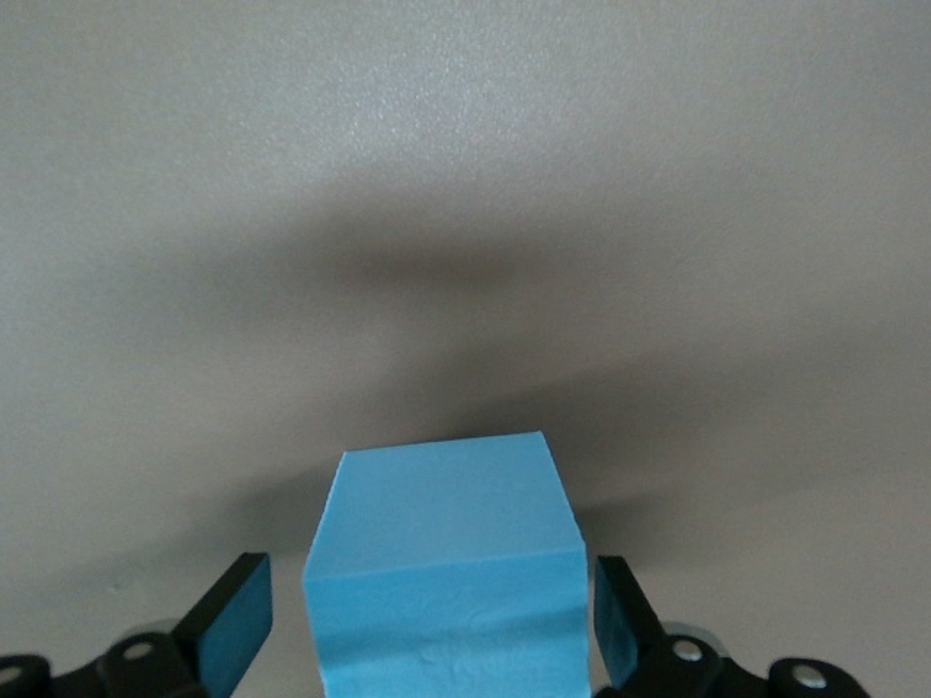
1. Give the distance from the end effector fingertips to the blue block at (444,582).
It measures 4.6 centimetres.
